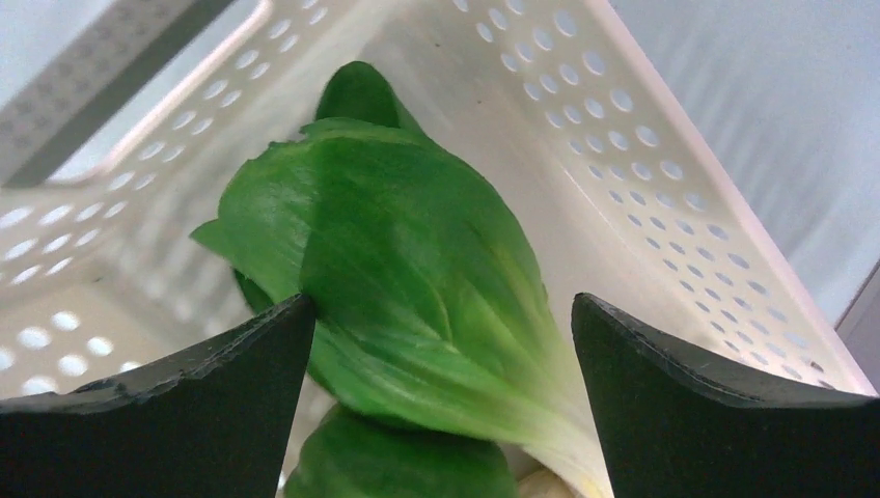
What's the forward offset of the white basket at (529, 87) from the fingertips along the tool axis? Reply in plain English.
Ignoring sideways offset, the white basket at (529, 87) is ahead of the fingertips along the approach axis by 0.084 metres.

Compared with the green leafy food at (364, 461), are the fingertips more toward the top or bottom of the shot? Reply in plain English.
The fingertips are closer to the top edge than the green leafy food at (364, 461).

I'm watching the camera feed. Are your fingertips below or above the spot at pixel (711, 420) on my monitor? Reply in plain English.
In the photo, the fingertips are above the spot at pixel (711, 420).

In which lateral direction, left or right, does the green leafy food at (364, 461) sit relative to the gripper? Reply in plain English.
To line up with the green leafy food at (364, 461), the gripper must shift left.

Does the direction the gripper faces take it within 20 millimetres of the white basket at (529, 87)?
no

